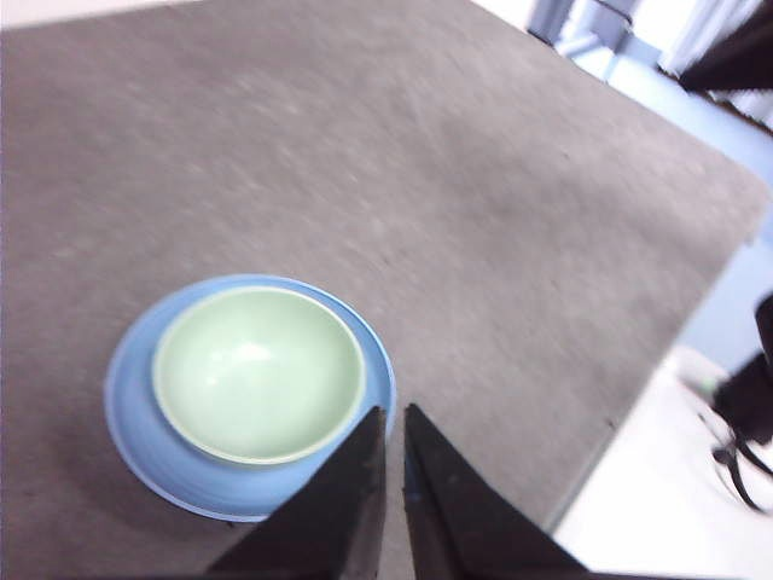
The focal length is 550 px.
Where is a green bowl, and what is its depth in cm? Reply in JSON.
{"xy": [259, 369], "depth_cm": 42.6}
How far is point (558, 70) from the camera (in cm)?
94.5
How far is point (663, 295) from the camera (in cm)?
61.0
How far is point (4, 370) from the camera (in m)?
0.387
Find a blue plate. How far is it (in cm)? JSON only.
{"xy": [202, 483], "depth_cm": 36.2}
